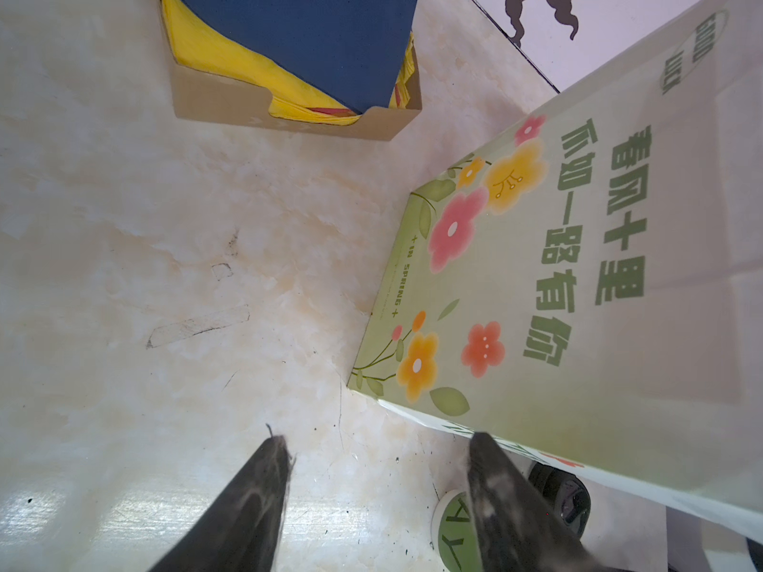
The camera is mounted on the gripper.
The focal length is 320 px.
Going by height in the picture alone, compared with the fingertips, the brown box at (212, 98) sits higher.
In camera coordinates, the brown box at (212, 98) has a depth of 234 millimetres.
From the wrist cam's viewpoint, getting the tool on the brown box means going up.
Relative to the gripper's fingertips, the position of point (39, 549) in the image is lower.
